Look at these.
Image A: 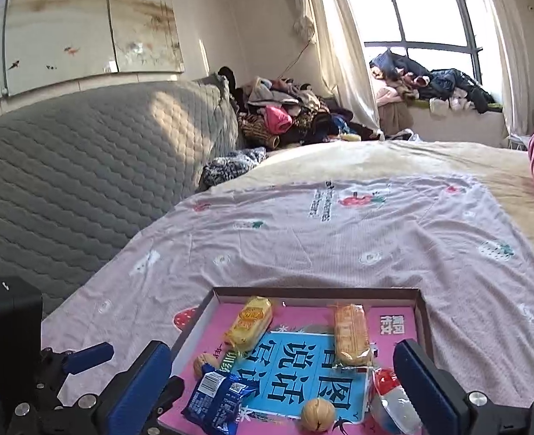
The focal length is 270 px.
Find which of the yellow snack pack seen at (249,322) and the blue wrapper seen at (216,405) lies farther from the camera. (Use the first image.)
The yellow snack pack.
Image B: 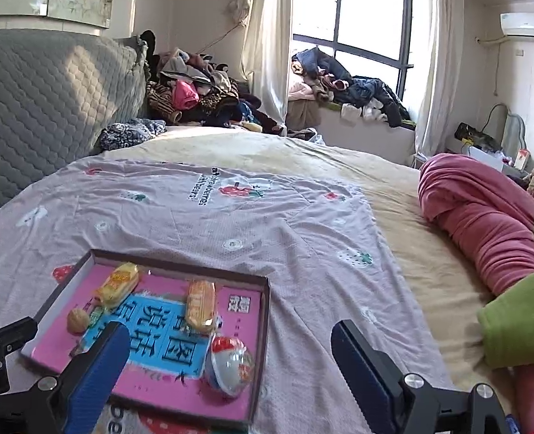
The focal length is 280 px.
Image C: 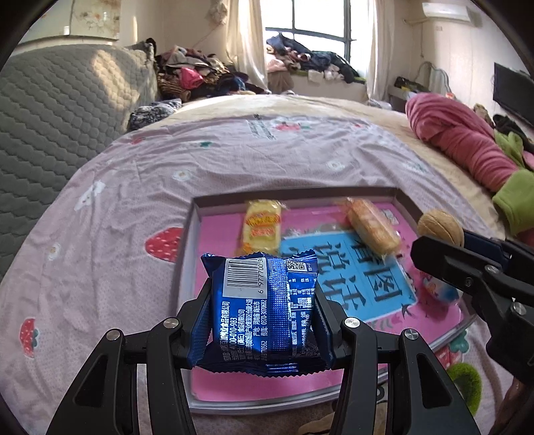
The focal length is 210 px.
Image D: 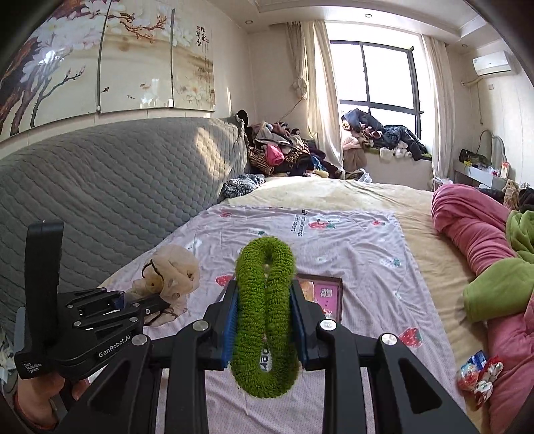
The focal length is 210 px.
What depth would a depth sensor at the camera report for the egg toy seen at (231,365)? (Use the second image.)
Looks like 0.254 m.
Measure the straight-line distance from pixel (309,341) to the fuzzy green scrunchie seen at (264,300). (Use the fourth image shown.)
That's roughly 0.038 m.
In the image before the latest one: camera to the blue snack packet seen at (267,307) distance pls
Depth: 0.093 m.
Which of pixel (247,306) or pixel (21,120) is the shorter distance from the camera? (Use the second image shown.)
Pixel (247,306) is closer to the camera.
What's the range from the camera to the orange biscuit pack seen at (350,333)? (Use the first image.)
0.266 m from the camera.
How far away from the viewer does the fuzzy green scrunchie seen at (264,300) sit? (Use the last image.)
The depth is 0.101 m.
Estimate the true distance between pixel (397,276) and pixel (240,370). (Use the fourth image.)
Around 0.606 m.
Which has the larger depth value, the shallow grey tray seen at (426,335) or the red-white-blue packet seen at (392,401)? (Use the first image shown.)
Farther: the shallow grey tray
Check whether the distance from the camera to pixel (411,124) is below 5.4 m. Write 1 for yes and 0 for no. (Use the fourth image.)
1
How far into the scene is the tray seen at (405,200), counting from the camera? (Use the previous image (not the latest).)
Roughly 0.257 m.
